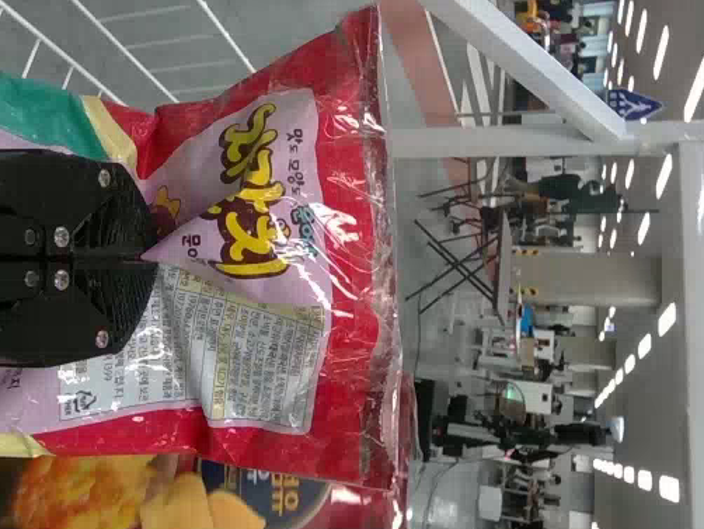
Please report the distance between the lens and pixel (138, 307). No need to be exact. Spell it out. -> One hundred sixty millimetres.
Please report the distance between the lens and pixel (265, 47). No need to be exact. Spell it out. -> Two thousand four hundred fifty-four millimetres.
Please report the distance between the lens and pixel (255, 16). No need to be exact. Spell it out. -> Two thousand three hundred sixty-three millimetres.
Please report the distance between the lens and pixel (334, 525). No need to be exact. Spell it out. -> Two hundred eighty millimetres.
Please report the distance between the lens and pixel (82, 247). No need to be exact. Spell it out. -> One hundred forty-two millimetres.
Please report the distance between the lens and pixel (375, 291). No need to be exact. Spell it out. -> One hundred seventy-nine millimetres.
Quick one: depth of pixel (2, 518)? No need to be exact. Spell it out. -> Two hundred fifty-seven millimetres.
